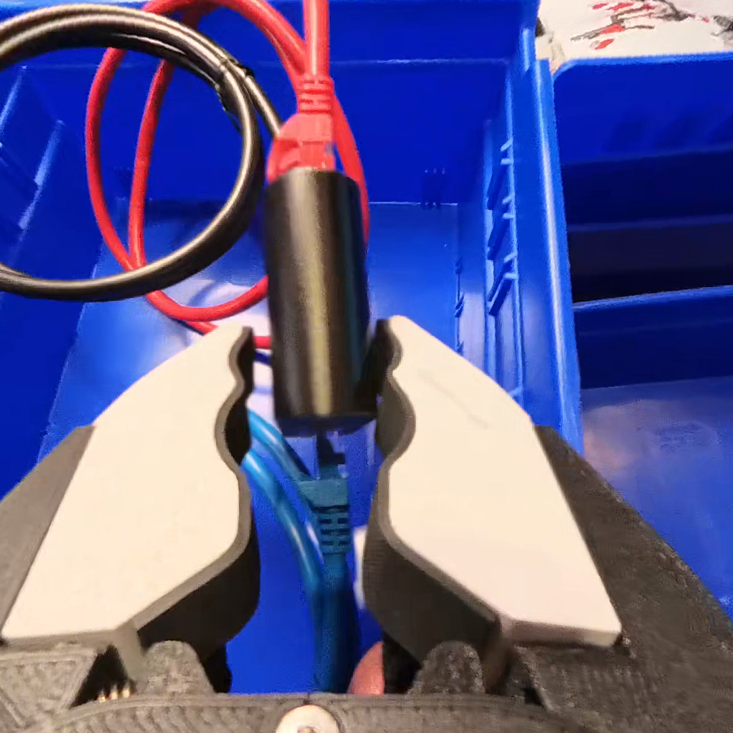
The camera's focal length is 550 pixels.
(1) between point <482, 622> and point <133, 56> which is further from camera
Tell me briefly.
Solution: Of point <482, 622> and point <133, 56>, the one sitting further away is point <133, 56>.
(2) depth of point <146, 567>
Give it in millimeters. Tell me briefly.
Solution: In camera coordinates, point <146, 567> has a depth of 68 mm.
(3) Point <307, 318> to point <36, 396>, how far (millimeters)? Tell me briefly.
Solution: Measured point to point, point <307, 318> and point <36, 396> are 184 mm apart.
(4) How much distance lies between point <236, 306> and point <482, 622>, point to point (millimeters)? Tell me briefly.
Solution: As the crow flies, point <236, 306> to point <482, 622> is 175 mm.
(5) Tell me if point <307, 318> is farther away than point <236, 306>. Return a boolean.
Solution: False
(6) What's the spatial distance between point <94, 371> and point <133, 56> (millimeters)? Tell me briefly.
Solution: The 3D distance between point <94, 371> and point <133, 56> comes to 137 mm.
